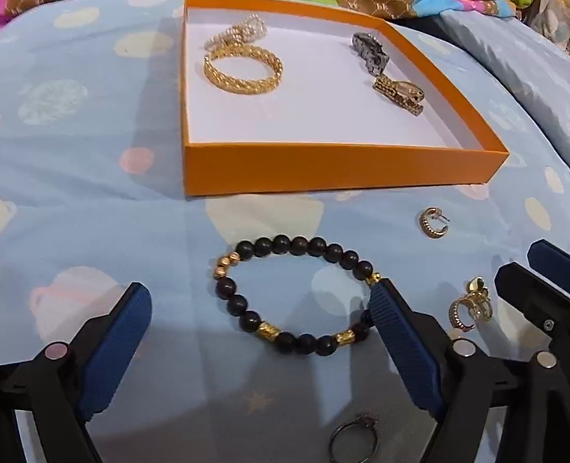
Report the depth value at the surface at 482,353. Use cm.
about 7.2 cm
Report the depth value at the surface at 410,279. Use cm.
about 14.6 cm
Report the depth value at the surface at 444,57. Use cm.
about 33.9 cm
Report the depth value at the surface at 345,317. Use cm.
about 13.0 cm
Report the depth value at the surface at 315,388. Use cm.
about 11.2 cm
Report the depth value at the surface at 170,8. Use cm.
about 25.3 cm
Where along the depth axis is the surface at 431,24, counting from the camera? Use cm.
about 42.7 cm
